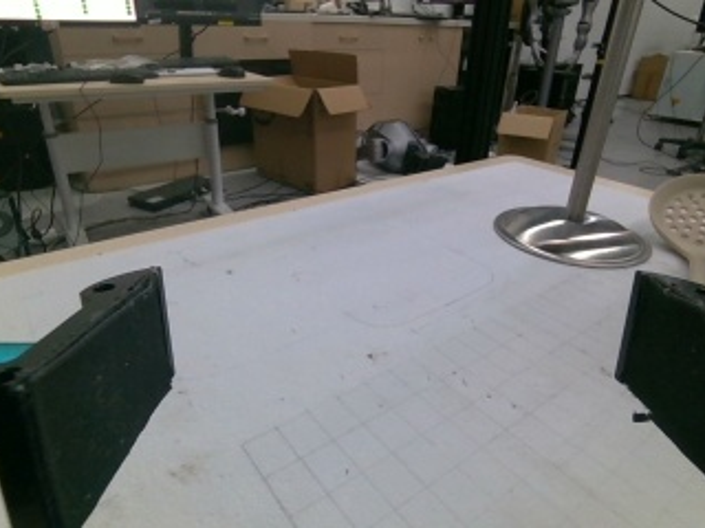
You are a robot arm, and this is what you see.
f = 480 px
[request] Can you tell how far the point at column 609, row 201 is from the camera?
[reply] 607 millimetres
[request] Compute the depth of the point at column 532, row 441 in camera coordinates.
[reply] 245 millimetres
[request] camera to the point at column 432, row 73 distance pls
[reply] 3084 millimetres
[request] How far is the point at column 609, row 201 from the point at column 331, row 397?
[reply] 504 millimetres
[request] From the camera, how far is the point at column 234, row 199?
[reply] 2210 millimetres
